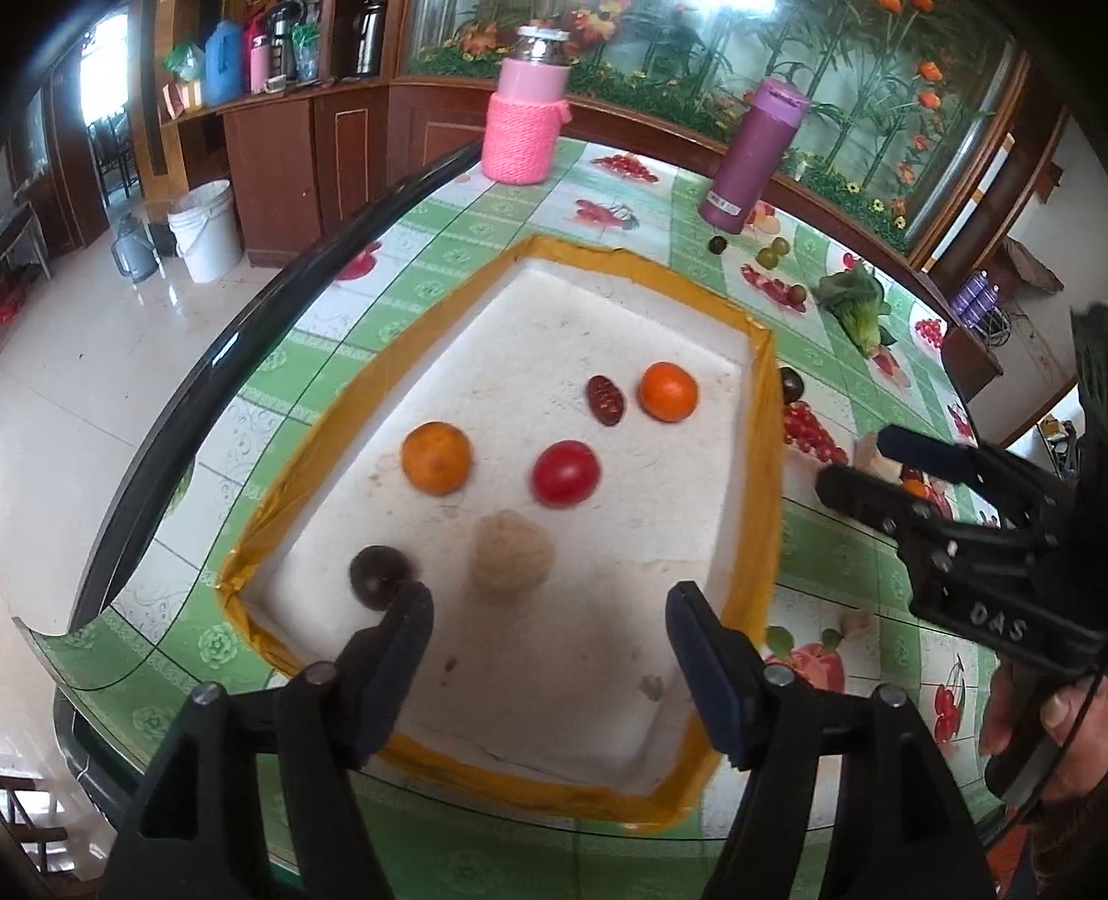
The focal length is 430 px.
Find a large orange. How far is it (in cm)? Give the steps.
Pixel: (436, 457)
Edges: (436, 421), (436, 495)
Apparent span = 495 - 421 = 74 px
Physical span ~ 3.2 cm
Depth = focal length * physical span / apparent span = 430 * 3.2 / 74 = 18.6 cm
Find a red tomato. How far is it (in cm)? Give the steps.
Pixel: (567, 470)
Edges: (532, 474), (600, 474)
Apparent span = 600 - 532 = 68 px
Physical span ~ 3.1 cm
Depth = focal length * physical span / apparent span = 430 * 3.1 / 68 = 19.6 cm
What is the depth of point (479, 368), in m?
0.234
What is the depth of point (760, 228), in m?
0.471
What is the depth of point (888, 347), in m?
0.415
